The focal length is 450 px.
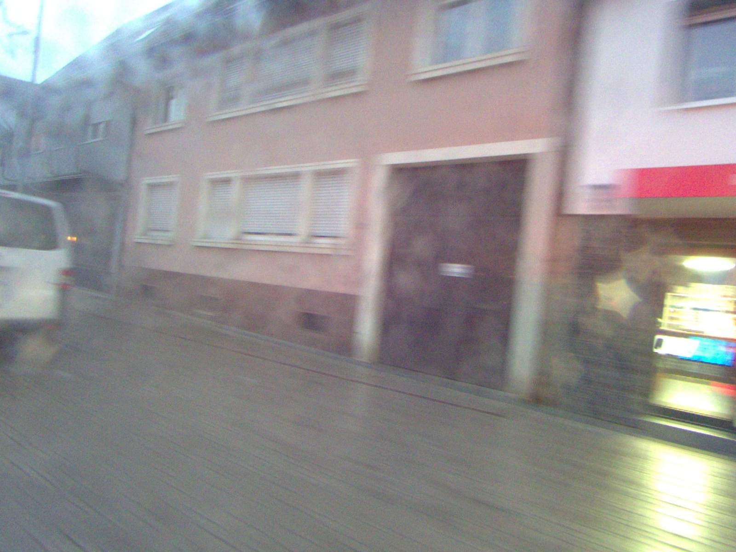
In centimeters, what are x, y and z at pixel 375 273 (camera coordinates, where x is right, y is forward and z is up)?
(13, 818, 5)

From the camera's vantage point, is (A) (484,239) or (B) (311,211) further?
(B) (311,211)

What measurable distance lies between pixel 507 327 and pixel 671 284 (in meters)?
2.15

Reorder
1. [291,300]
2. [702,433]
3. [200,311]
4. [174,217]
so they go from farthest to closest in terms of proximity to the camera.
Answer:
1. [174,217]
2. [200,311]
3. [291,300]
4. [702,433]

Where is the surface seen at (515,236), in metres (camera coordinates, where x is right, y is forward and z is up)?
(2.25, 7.07, 0.58)

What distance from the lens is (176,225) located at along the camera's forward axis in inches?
462

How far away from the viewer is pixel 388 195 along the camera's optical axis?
8287 millimetres

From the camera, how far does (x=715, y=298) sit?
5.83 meters

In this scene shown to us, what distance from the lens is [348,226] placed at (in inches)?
337

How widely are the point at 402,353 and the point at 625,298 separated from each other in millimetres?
3549

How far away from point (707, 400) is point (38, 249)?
9.04 meters

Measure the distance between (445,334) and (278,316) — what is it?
145 inches

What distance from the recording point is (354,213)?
28.0 feet

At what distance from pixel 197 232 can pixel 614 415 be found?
949 cm

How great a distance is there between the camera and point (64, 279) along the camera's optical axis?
223 inches

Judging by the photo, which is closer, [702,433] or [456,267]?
[702,433]

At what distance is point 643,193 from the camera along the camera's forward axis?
5.07 meters

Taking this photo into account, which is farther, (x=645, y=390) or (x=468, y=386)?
(x=468, y=386)

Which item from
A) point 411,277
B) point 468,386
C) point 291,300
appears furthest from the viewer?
point 291,300

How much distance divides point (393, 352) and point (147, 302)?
25.4ft

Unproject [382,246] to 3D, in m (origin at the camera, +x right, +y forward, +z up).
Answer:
(0.25, 8.28, 0.52)

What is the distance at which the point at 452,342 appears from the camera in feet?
24.5

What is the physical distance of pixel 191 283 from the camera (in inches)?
441
